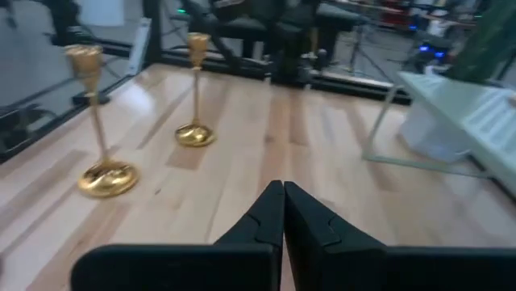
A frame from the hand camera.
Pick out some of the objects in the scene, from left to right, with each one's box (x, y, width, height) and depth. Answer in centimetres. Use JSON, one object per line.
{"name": "gold candlestick holder", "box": [65, 44, 74, 154], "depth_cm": 31.9}
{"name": "gold candlestick holder", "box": [175, 32, 41, 115], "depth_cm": 42.3}
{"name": "white plastic container", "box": [400, 102, 69, 61], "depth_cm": 48.1}

